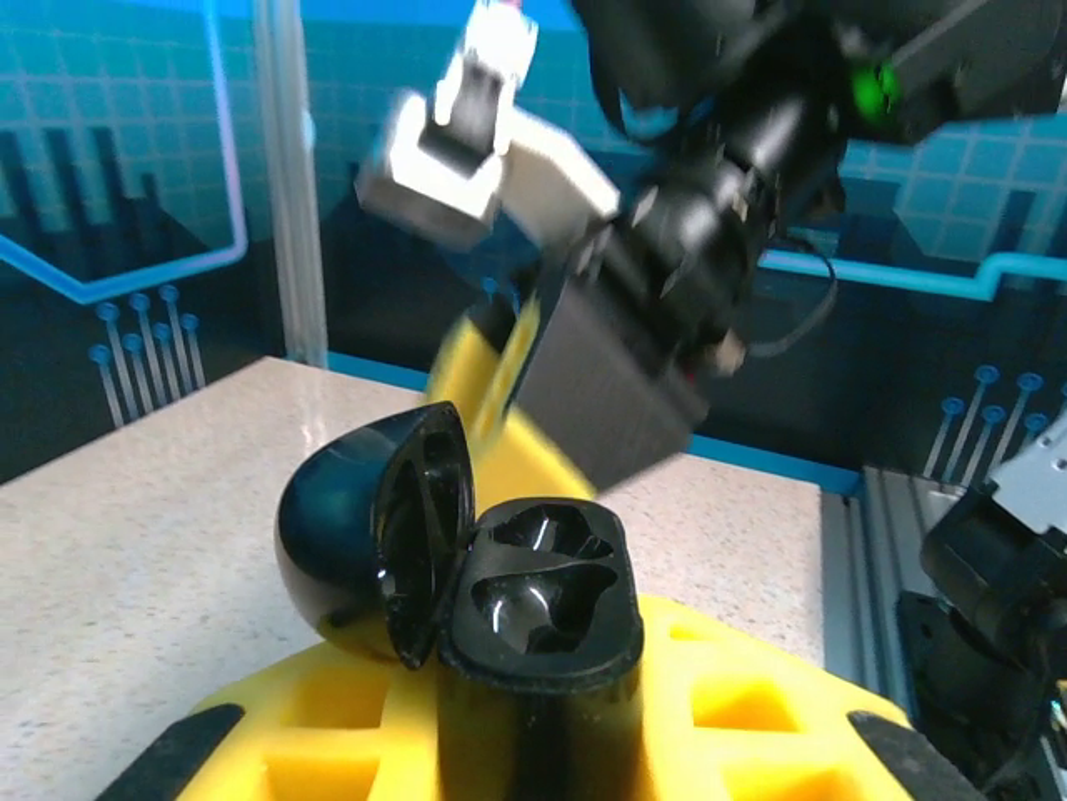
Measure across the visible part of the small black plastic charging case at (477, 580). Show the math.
Physical size ≈ 3.9 cm
Edges: (302, 464), (620, 676)
Size in pixels = √((620 - 302)² + (676 - 464)²) = 382 px
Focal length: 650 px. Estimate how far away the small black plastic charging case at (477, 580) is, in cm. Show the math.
Distance from the camera = focal length × physical size / size in pixels = 650 × 3.9 / 382 = 6.6 cm
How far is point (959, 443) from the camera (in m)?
0.662
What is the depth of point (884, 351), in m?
0.656
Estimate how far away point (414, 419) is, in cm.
8.0
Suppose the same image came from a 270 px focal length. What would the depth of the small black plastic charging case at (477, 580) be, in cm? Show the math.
Distance from the camera = focal length × physical size / size in pixels = 270 × 3.9 / 382 = 2.8 cm
